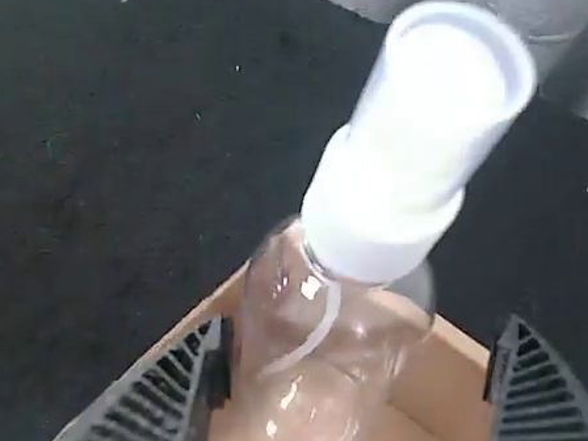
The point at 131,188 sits 267 millimetres from the camera.
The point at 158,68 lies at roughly 313 millimetres from the camera.
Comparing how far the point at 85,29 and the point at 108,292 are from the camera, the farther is the point at 85,29.
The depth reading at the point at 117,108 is 295 millimetres.
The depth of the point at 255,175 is 274 millimetres.
